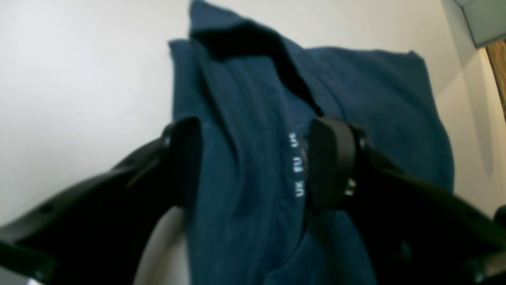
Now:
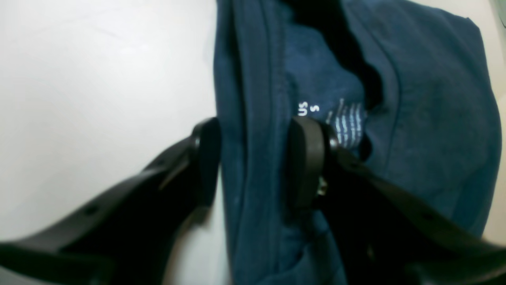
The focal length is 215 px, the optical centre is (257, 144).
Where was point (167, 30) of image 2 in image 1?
[32, 120]
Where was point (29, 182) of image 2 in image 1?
out of view
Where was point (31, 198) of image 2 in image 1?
out of view
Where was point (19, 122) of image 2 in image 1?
out of view
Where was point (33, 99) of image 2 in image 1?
out of view
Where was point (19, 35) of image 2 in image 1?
out of view
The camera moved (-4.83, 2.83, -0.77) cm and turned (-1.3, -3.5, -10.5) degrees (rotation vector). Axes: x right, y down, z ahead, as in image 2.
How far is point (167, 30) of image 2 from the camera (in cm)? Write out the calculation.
Match in image 1: (32, 120)
Lens distortion: small
With the camera's turn undone = (32, 120) rotated by (1.3, 3.5, 10.5) degrees = (65, 79)
Shift in x = 65 - 167 = -102 px
Pixels from centre = 65 - 257 = -192 px
Depth = (focal length · move right - pixels from centre · move ahead) / shift = (215 · (-4.83) - (-192) · (-0.77)) / (-102) = (-1038.45 - 147.84) / (-102) = -1186.29 / (-102) = 11.6 cm
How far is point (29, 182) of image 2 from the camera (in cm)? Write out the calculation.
Match in image 1: out of view, so can't triangulate
Depth ≈ 8.5 cm
